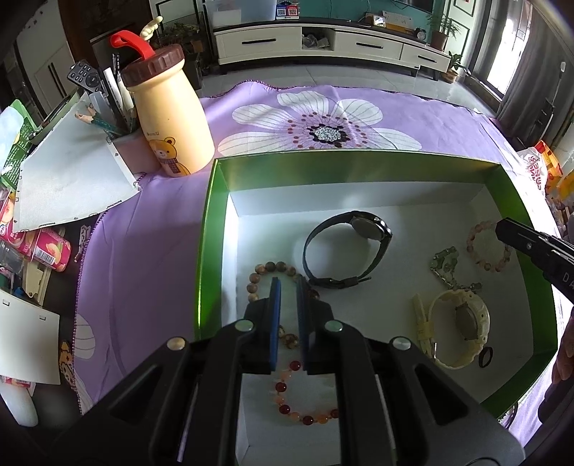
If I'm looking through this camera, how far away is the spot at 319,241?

18.3 cm.

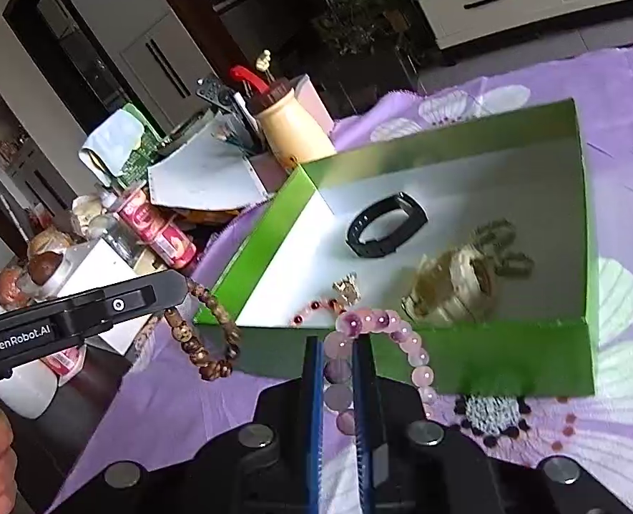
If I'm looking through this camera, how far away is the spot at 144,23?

249.5 cm.

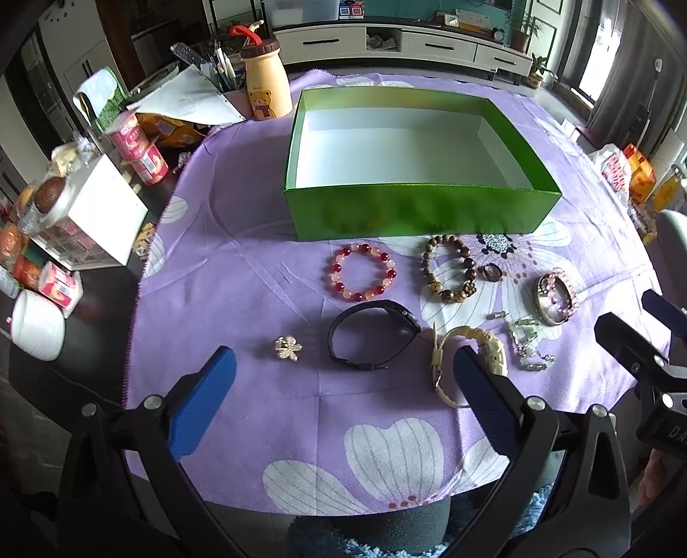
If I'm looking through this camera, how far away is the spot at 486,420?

7.4 cm.

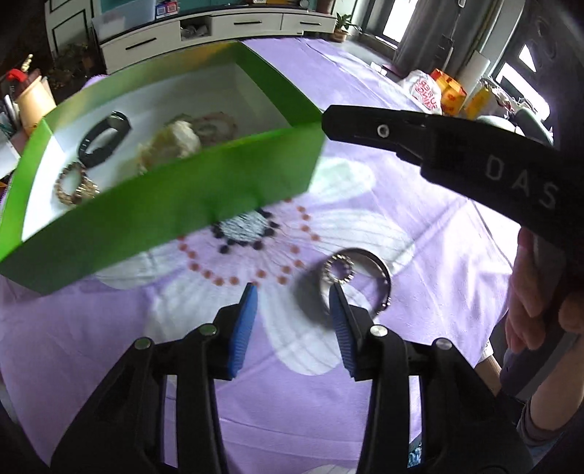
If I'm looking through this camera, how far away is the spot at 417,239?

18.5 cm.

